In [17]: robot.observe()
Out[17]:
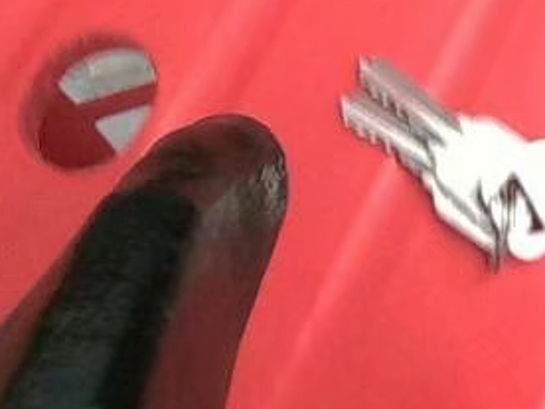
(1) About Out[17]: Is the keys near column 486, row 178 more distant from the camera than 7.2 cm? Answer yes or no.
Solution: Yes.
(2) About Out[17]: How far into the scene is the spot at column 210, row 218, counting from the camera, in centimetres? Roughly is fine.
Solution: The camera is separated from the spot at column 210, row 218 by 7 cm.
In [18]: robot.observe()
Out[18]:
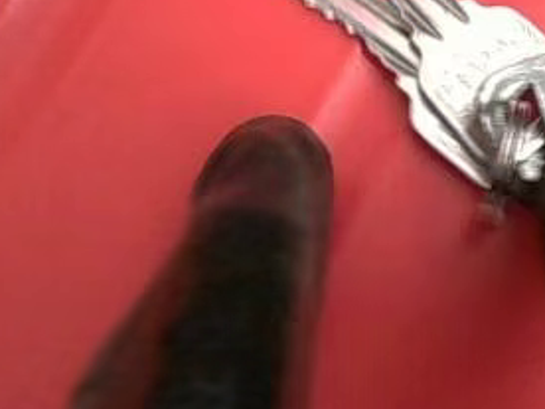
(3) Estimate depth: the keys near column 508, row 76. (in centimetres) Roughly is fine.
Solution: Seen from the camera, the keys near column 508, row 76 lie at a depth of 10 cm.
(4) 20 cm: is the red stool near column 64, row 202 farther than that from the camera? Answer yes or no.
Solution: No.
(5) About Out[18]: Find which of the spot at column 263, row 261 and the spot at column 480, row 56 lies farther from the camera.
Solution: Comparing the spot at column 263, row 261 with the spot at column 480, row 56, the object at greater depth is the spot at column 480, row 56.
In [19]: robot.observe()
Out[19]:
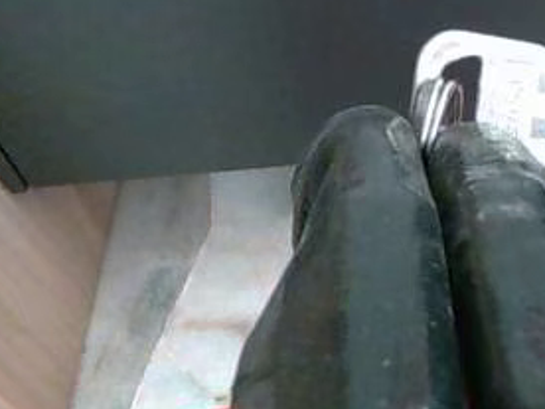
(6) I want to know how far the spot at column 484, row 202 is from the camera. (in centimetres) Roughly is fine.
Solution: The camera sees the spot at column 484, row 202 at a depth of 7 cm.
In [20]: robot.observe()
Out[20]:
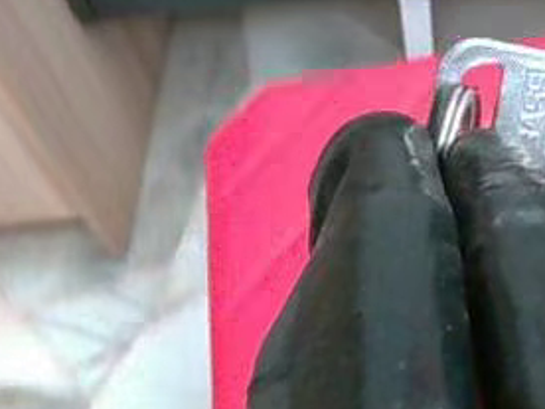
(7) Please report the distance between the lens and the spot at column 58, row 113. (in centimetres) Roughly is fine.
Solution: Judging by eye, the spot at column 58, row 113 is 86 cm from the camera.
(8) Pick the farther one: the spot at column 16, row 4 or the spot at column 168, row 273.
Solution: Between the spot at column 16, row 4 and the spot at column 168, row 273, the more distant from the lens is the spot at column 168, row 273.
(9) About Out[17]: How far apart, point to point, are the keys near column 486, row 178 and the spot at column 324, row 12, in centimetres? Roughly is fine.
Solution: Between the keys near column 486, row 178 and the spot at column 324, row 12, the distance is 5 cm.
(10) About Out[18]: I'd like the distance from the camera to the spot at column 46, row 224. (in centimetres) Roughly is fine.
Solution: In camera coordinates, the spot at column 46, row 224 has a depth of 11 cm.
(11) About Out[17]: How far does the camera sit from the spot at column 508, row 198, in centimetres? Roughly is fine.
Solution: Seen from the camera, the spot at column 508, row 198 lies at a depth of 15 cm.
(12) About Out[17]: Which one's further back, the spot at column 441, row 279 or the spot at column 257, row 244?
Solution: Looking at the spot at column 441, row 279 and the spot at column 257, row 244, the one further back is the spot at column 441, row 279.
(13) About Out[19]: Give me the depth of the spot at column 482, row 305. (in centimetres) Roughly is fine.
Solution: Seen from the camera, the spot at column 482, row 305 lies at a depth of 6 cm.
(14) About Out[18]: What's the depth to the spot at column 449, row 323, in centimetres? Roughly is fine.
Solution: The estimated depth of the spot at column 449, row 323 from the camera is 10 cm.
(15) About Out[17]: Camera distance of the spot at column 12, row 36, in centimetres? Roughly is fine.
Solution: The spot at column 12, row 36 has a depth from the camera of 18 cm.
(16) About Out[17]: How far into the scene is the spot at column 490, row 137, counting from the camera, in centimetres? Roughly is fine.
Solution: The distance from the camera to the spot at column 490, row 137 is 16 cm.
